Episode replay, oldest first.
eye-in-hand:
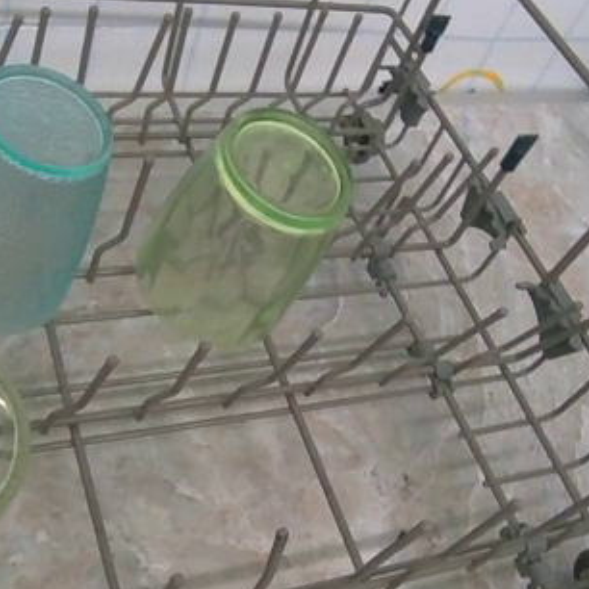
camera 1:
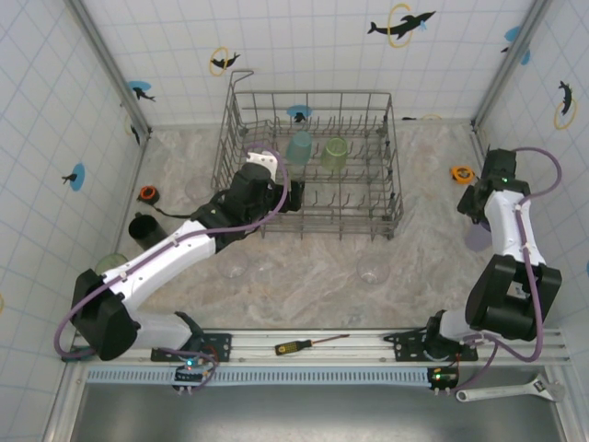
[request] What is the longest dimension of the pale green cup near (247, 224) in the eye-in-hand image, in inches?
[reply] roughly 4.5 in
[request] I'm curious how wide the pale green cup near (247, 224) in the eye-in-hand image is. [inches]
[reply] roughly 2.8 in
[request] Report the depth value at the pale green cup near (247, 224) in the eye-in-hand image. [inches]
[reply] roughly 12.2 in
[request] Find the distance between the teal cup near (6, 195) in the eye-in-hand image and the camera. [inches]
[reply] roughly 11.1 in
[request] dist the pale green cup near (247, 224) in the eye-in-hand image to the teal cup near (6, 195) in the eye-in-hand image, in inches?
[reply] roughly 3.8 in
